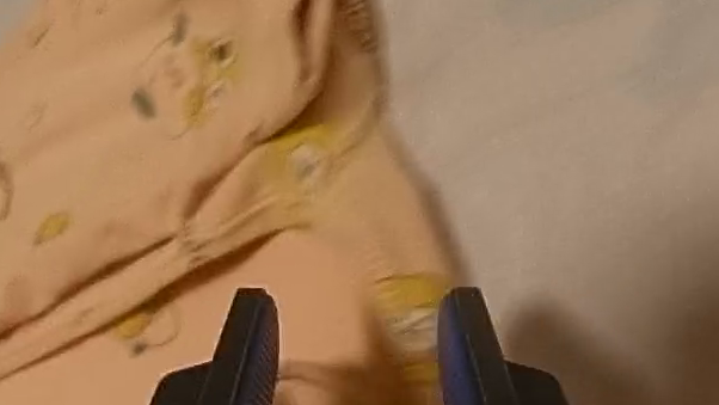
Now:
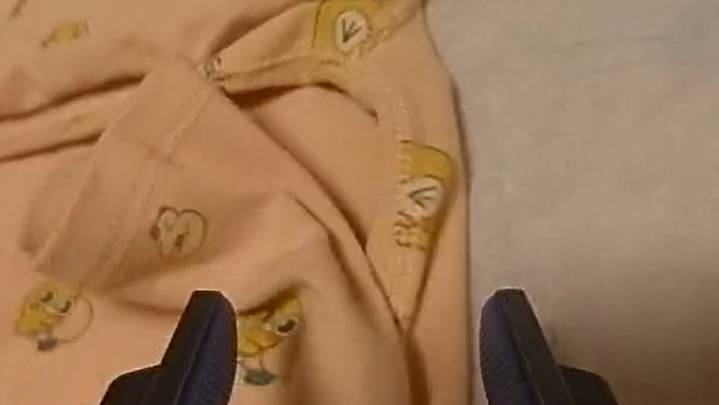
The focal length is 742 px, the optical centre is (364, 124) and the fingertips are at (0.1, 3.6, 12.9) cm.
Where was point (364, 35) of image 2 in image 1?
[322, 167]
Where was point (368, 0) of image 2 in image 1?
[316, 129]
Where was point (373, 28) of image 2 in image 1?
[330, 156]
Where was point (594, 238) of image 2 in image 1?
[619, 319]
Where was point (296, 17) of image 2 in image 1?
[251, 166]
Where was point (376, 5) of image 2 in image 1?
[326, 131]
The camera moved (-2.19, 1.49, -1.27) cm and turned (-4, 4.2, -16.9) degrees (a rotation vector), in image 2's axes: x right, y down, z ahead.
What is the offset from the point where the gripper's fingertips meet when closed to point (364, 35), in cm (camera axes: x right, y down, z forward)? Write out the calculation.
Same point in image 1: (322, 167)
Lens distortion: small
Without the rotation = (322, 167) rotated by (4, -4.2, 16.9) degrees = (265, 94)
Disparity in x = 265 - 364 = -99 px
Pixels from centre = 265 - 364 = -99 px
Depth = (focal length * move right - pixels from centre * move ahead) / disparity = (742 * (-2.19) - (-99) * (-1.27)) / (-99) = (-1624.98 - 125.73) / (-99) = -1750.71 / (-99) = 17.7 cm
Right of the camera = (x - centre x) * depth / focal length = (364 - 364) * 17.7 / 742 = 0.0 cm
Down from the camera = (y - centre y) * depth / focal length = (35 - 124) * 17.7 / 742 = -2.1 cm
Offset = (right, down, depth) - fingertips = (0.0, -2.1, 17.7) - (0.1, 3.6, 12.9) = (-0.1, -5.7, 4.8) cm
Between the fingers? no
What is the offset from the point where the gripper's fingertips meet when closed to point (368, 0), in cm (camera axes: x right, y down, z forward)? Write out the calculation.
Same point in image 1: (316, 129)
Lens distortion: small
Without the rotation = (316, 129) rotated by (4, -4.2, 16.9) degrees = (270, 55)
Disparity in x = 270 - 368 = -98 px
Pixels from centre = 270 - 364 = -94 px
Depth = (focal length * move right - pixels from centre * move ahead) / disparity = (742 * (-2.19) - (-94) * (-1.27)) / (-98) = (-1624.98 - 119.38) / (-98) = -1744.36 / (-98) = 17.8 cm
Right of the camera = (x - centre x) * depth / focal length = (368 - 364) * 17.8 / 742 = 0.1 cm
Down from the camera = (y - centre y) * depth / focal length = (0 - 124) * 17.8 / 742 = -3.0 cm
Offset = (right, down, depth) - fingertips = (0.1, -3.0, 17.8) - (0.1, 3.6, 12.9) = (0.0, -6.6, 4.9) cm
Between the fingers? no
